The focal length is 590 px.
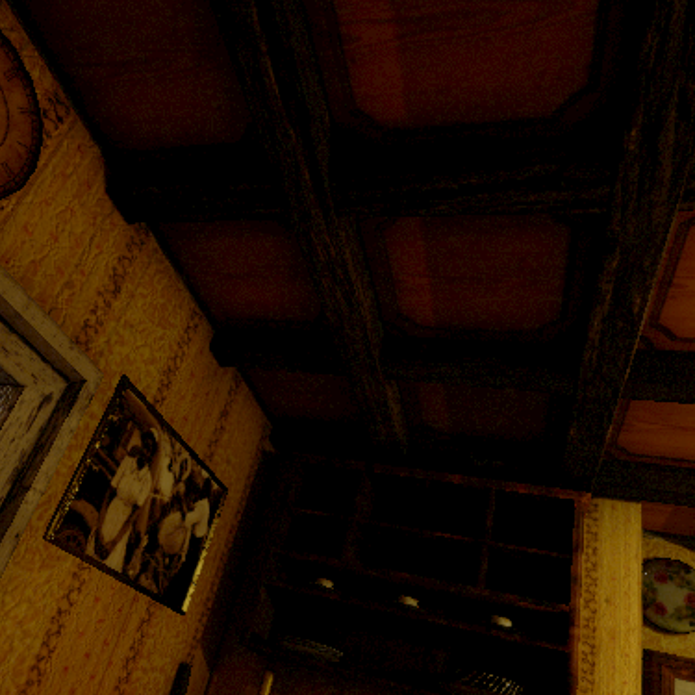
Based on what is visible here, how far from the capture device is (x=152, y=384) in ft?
7.16

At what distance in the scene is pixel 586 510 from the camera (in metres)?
2.74

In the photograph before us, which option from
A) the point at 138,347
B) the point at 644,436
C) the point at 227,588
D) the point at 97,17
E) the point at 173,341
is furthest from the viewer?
the point at 227,588

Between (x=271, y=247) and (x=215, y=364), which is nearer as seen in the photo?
(x=271, y=247)

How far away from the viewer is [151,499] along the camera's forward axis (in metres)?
2.19

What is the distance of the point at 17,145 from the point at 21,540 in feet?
3.61

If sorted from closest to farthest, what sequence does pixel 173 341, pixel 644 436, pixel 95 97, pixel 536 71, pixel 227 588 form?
pixel 536 71
pixel 95 97
pixel 173 341
pixel 644 436
pixel 227 588

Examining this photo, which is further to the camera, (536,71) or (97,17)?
(97,17)

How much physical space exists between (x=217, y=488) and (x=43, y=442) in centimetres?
114

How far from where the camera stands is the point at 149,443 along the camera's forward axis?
2164 mm

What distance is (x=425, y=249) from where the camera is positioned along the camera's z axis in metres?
1.97

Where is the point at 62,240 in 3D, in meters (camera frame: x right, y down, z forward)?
(-0.86, -0.32, 1.72)

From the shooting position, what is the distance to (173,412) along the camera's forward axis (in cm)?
232

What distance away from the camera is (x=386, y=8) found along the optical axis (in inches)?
55.0

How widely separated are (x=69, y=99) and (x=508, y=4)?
122 centimetres

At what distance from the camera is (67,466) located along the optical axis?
5.81ft

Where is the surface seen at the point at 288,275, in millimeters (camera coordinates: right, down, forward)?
(-234, -260, 2222)

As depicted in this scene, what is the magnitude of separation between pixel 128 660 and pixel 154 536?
466mm

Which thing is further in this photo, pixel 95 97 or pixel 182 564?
pixel 182 564

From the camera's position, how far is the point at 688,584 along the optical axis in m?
3.11

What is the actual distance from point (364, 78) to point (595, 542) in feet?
7.51

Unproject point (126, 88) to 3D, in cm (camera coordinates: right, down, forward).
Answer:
(-64, -74, 170)

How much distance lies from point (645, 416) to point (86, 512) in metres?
2.13
